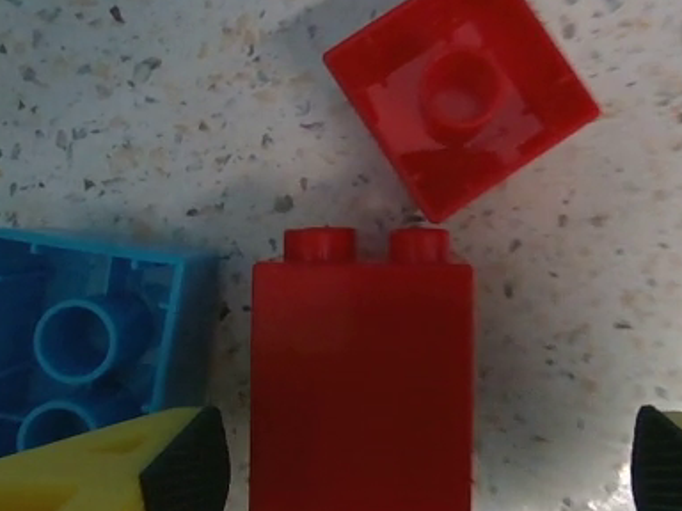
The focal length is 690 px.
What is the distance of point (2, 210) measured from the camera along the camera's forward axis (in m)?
0.138

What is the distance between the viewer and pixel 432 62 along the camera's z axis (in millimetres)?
103

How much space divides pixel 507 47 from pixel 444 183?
0.078 feet

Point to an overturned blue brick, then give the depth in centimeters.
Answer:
(73, 353), 11.8 centimeters

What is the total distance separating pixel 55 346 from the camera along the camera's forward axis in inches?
4.57

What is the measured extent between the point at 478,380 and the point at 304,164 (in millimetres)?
52

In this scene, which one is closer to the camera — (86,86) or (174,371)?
(174,371)

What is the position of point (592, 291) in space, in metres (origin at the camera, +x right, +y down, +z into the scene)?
(0.047, 0.007, 0.125)

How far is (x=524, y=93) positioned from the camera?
0.341 ft

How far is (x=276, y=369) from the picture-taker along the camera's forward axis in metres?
0.101

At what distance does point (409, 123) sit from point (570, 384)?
5.8 centimetres

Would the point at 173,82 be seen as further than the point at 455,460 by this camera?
Yes

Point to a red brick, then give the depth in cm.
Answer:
[361, 391], 10.0 cm

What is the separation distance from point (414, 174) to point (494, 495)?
6.4 cm

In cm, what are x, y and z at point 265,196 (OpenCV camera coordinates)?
(-1.4, -1.1, 13.2)

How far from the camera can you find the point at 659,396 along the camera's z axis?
12.5 cm

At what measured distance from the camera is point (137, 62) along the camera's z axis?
0.133 m

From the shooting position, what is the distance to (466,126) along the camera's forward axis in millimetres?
101

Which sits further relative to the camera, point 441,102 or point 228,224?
point 228,224
